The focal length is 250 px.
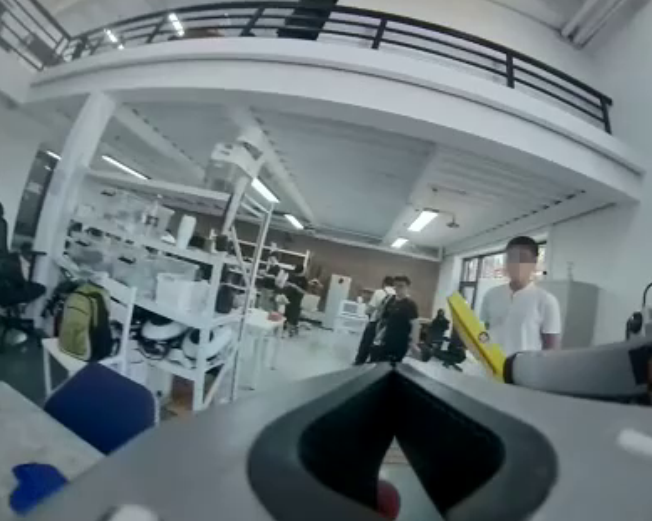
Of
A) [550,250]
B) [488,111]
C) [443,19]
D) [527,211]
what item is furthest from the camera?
[527,211]

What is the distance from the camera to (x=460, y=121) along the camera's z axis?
138.1 centimetres

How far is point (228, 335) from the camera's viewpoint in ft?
6.35

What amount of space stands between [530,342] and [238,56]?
2.65 m

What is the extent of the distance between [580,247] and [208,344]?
3552 millimetres

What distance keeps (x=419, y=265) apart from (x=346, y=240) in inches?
72.59

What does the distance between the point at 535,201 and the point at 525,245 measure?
217.5 centimetres

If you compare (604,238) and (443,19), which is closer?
(604,238)

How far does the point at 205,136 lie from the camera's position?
10.412ft

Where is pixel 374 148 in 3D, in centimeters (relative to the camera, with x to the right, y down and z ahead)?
(47.0, -116.7, 243.4)

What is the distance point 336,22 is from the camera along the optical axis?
5.826 ft

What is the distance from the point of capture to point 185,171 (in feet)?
14.46

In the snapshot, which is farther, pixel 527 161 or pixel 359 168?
pixel 359 168

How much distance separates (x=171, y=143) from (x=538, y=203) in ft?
17.54

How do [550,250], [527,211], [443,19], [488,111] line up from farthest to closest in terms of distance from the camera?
[527,211], [550,250], [443,19], [488,111]

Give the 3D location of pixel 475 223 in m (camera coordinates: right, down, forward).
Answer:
(2.494, -0.610, 3.737)

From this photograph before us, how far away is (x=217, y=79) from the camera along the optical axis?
5.408 feet

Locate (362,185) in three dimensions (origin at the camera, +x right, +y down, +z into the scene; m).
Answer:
(0.497, -1.067, 3.451)

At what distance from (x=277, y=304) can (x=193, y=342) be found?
1.77m

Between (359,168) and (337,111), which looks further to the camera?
(359,168)

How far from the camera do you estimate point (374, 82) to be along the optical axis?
1474mm

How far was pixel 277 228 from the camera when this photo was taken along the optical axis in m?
6.24

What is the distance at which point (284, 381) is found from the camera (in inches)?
125.61
